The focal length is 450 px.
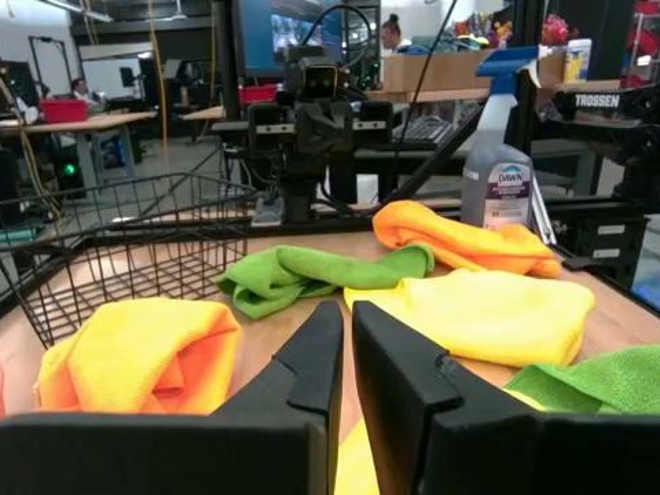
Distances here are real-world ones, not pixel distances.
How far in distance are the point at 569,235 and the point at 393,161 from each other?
0.471 meters

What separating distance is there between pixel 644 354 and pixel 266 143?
1.528 ft

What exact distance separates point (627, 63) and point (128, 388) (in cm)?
316.9

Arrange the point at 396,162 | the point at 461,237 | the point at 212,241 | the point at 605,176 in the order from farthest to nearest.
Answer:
the point at 605,176 > the point at 396,162 > the point at 212,241 > the point at 461,237

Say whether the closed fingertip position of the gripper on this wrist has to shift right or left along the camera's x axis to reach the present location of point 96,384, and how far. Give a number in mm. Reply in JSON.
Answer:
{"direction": "left", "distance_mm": 170}

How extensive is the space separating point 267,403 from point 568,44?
300.8 centimetres

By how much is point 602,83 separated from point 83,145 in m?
4.549

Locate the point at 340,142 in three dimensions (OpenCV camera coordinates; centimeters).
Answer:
(1.2, -13.1, 55.7)

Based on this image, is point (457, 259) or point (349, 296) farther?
point (457, 259)

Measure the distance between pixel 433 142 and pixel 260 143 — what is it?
2.135 feet

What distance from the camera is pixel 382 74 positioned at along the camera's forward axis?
2548 mm

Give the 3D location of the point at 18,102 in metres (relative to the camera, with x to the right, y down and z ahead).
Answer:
(-2.929, -1.366, 4.015)

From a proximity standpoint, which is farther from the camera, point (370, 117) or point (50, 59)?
point (50, 59)

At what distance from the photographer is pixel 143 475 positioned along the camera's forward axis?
0.118ft

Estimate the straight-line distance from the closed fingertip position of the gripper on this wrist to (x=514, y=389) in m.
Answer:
0.300

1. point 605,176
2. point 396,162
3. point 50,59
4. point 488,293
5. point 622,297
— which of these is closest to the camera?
point 488,293

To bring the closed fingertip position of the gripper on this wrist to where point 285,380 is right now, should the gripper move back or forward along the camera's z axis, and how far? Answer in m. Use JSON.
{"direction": "back", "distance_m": 0.042}

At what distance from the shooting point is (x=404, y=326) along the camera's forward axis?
0.300 ft

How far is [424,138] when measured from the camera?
3.820ft

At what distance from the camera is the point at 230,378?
14.67 inches

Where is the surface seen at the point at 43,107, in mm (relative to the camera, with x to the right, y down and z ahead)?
(-2733, -1332, 4087)

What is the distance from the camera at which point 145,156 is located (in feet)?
18.041

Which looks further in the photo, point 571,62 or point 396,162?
point 571,62

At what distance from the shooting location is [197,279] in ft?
2.002

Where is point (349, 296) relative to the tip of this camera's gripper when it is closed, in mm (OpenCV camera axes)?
(19, 37, 419)

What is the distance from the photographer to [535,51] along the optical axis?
64.1cm

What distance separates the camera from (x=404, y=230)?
65.3 centimetres
